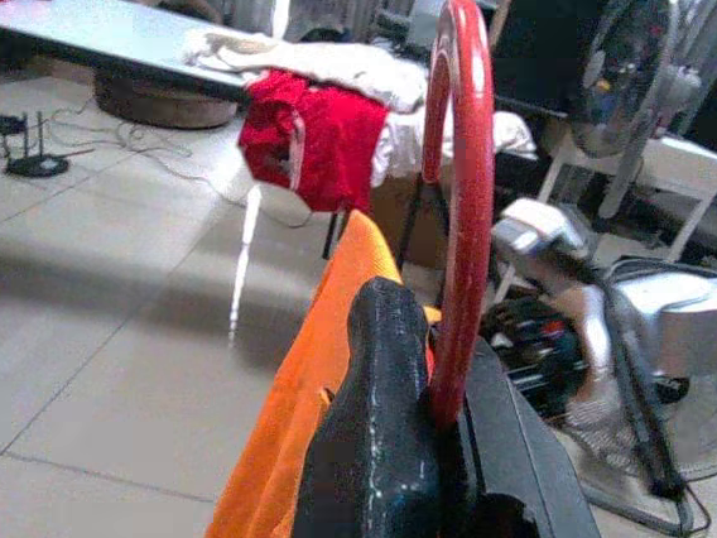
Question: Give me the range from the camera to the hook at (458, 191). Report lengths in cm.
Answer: about 5.9 centimeters

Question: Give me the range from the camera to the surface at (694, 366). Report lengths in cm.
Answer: about 29.4 centimeters

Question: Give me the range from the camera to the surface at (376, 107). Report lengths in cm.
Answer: about 85.1 centimeters

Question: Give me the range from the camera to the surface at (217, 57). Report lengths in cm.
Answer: about 87.4 centimeters

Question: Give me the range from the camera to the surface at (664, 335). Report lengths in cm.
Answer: about 28.5 centimeters

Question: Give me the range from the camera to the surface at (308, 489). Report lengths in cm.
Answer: about 6.1 centimeters

